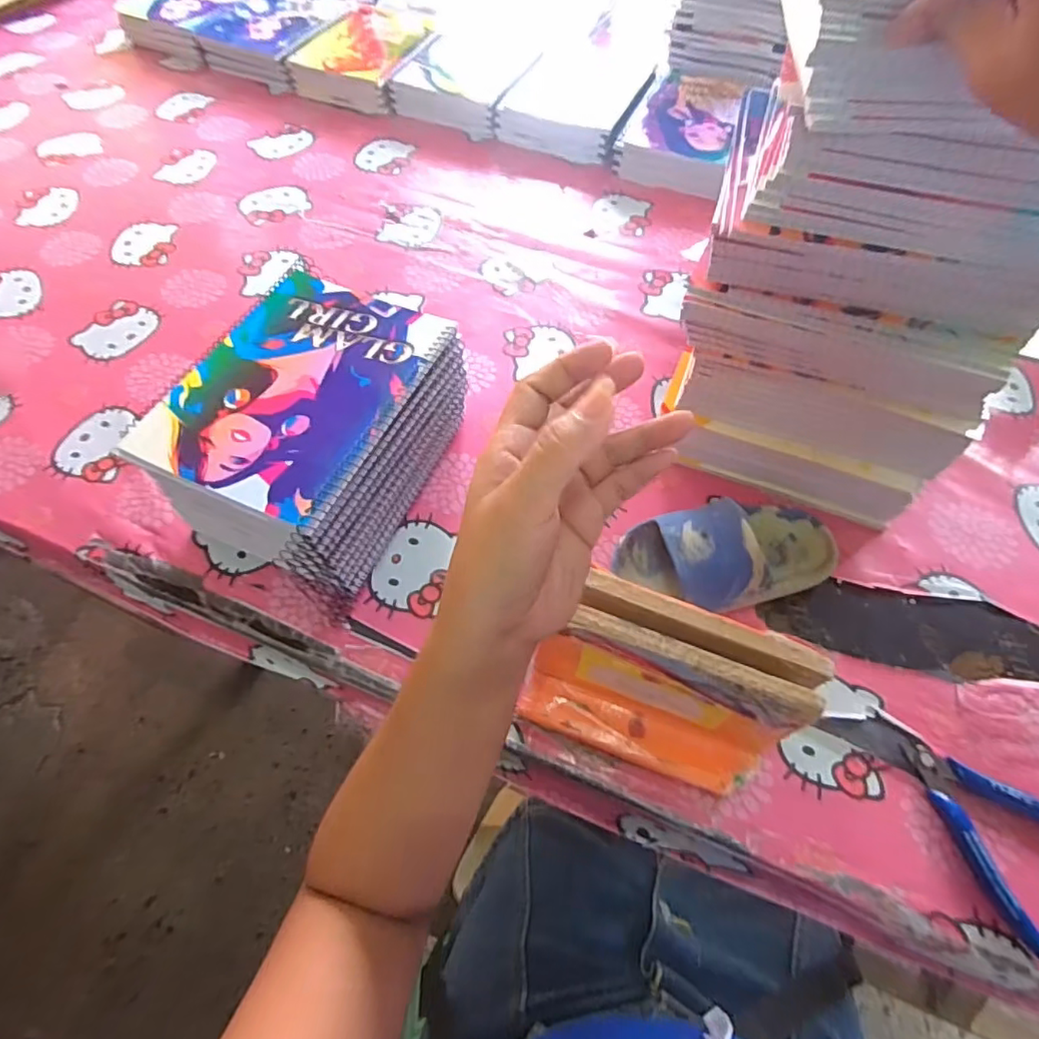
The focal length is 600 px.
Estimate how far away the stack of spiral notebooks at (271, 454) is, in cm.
45.9
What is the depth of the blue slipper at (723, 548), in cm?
44.6
